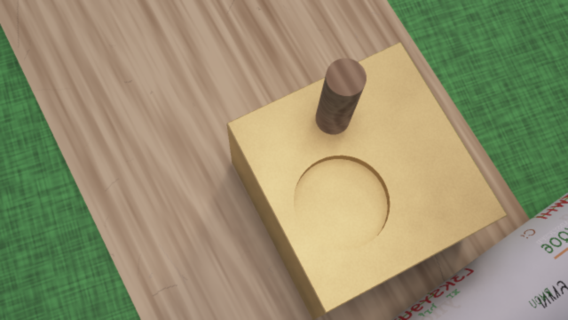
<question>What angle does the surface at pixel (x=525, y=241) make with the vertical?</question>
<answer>36°</answer>
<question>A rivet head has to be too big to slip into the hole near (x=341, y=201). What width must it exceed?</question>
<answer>41 millimetres</answer>
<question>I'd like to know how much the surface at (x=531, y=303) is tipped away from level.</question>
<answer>1°</answer>
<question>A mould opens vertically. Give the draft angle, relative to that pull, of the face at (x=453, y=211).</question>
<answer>90°</answer>
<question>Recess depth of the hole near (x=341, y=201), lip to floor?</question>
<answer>6 millimetres</answer>
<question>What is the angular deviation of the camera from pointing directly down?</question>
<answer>17°</answer>
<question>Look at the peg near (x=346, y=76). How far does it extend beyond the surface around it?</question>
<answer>45 millimetres</answer>
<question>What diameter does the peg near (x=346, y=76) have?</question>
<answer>15 millimetres</answer>
